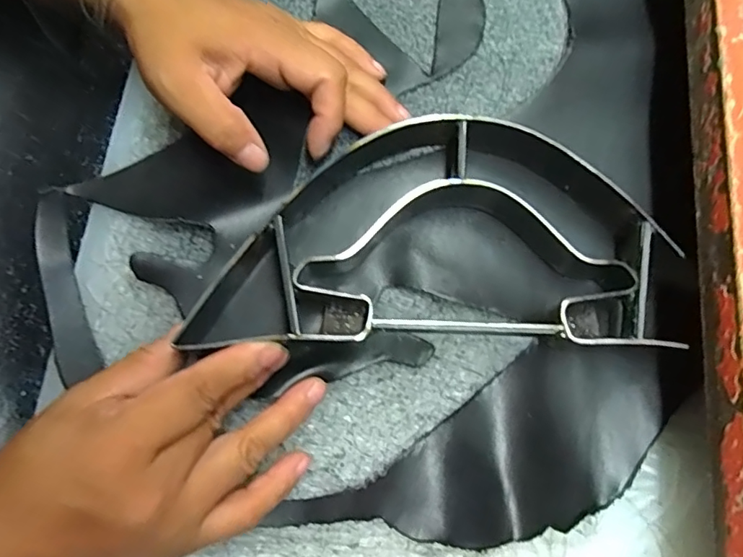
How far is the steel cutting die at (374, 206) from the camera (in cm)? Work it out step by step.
Endpoints: (175, 345), (687, 345)
Real size ≈ 27.0 cm
Size in the image = 687 - 175 = 512 px
Focal length ≈ 530 px
Depth = focal length · real size / size in the image = 530 · 27.0 / 512 = 27.9 cm
